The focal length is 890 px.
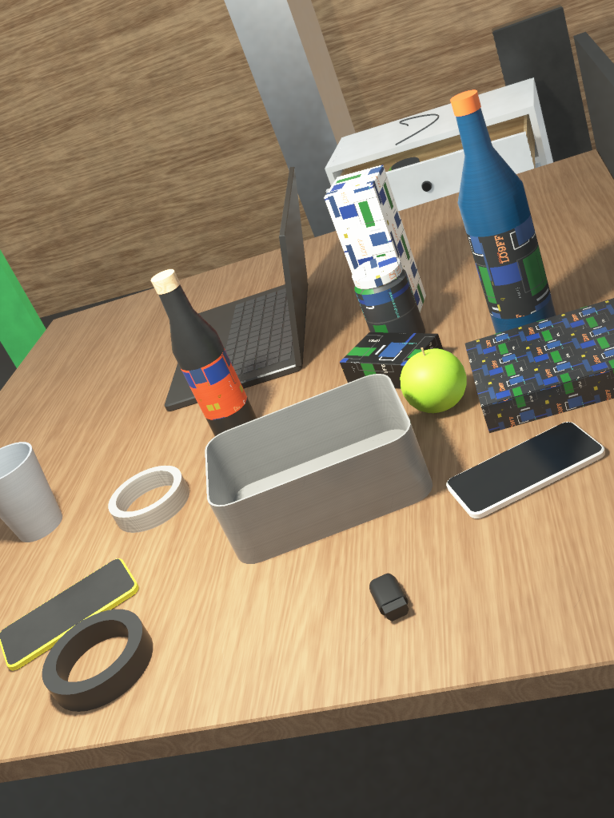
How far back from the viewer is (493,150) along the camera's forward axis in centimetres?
99.2

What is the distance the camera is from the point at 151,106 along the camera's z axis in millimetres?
3881

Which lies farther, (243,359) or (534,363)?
(243,359)

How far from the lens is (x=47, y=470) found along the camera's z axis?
4.162ft

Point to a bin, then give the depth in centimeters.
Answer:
(308, 450), 102.9 centimeters

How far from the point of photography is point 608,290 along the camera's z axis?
3.687 feet

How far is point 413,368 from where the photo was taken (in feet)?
3.281

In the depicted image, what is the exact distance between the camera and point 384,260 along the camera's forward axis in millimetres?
1165

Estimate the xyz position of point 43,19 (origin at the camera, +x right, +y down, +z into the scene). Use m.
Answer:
(-1.113, -1.646, 3.762)

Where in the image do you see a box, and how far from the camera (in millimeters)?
(386,354), 1112 millimeters

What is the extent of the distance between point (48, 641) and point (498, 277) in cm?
64.1

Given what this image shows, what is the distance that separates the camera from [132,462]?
1197 mm

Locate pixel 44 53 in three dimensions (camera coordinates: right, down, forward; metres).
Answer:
(-1.134, -1.537, 3.844)

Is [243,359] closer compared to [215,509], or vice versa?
[215,509]

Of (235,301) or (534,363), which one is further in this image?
(235,301)

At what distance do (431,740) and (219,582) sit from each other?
0.900 meters

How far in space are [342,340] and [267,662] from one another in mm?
589

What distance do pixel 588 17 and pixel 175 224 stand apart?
1.964 meters

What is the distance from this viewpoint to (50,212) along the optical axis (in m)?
4.285
